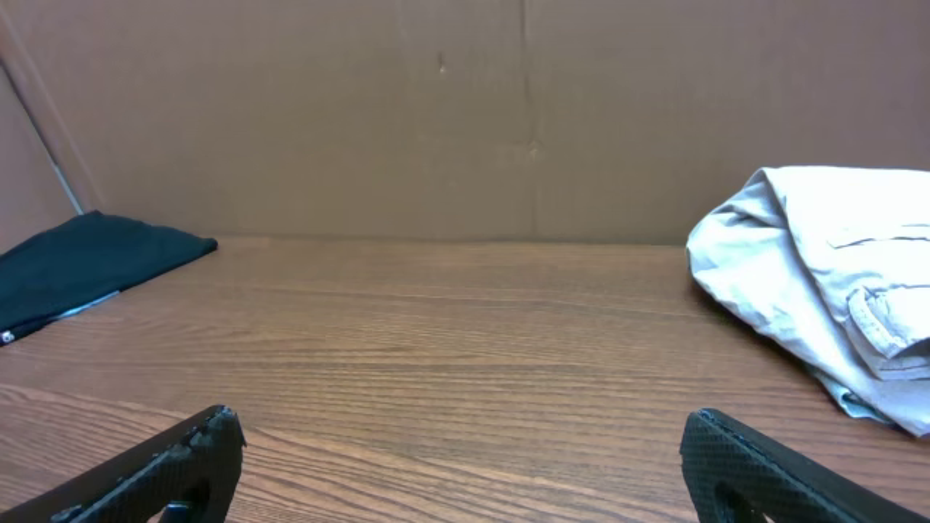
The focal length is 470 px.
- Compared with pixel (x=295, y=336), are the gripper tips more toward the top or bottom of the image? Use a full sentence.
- The gripper tips are closer to the bottom edge than pixel (x=295, y=336).
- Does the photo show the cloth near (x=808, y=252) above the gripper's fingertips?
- Yes.
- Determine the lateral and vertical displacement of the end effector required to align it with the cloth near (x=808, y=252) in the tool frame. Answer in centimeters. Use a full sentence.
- To line the gripper up with the cloth near (x=808, y=252) in its own frame, it should move 26.9cm to the right and 7.4cm down.
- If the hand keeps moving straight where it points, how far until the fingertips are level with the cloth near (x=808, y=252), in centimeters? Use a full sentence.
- The remaining forward travel before the fingers are even with the cloth near (x=808, y=252) is 26.3cm.
